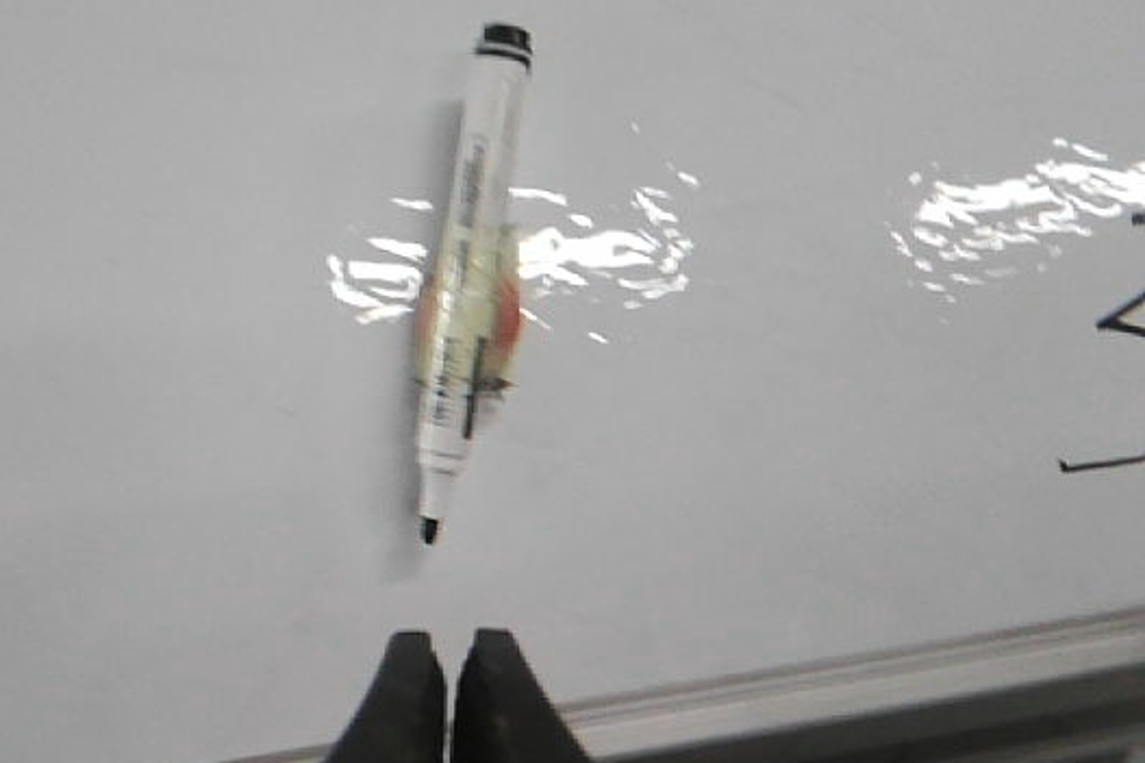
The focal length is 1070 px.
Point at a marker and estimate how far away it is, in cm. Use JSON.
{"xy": [466, 301], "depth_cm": 28.3}
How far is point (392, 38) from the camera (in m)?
0.299
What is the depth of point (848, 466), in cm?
32.9
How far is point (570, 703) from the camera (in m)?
0.320
